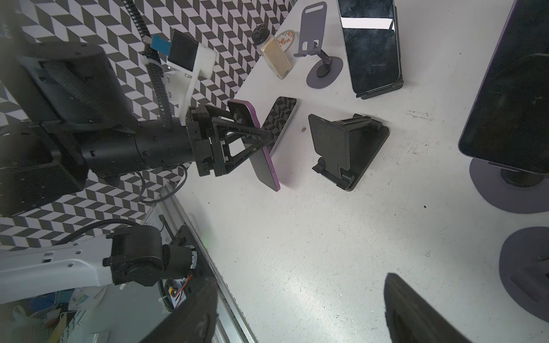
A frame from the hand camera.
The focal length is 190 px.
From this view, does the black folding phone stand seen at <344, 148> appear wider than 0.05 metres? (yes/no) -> Yes
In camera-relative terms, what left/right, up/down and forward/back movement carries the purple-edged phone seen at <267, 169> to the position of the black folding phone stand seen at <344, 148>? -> Right by 0.106 metres, up by 0.023 metres, back by 0.062 metres
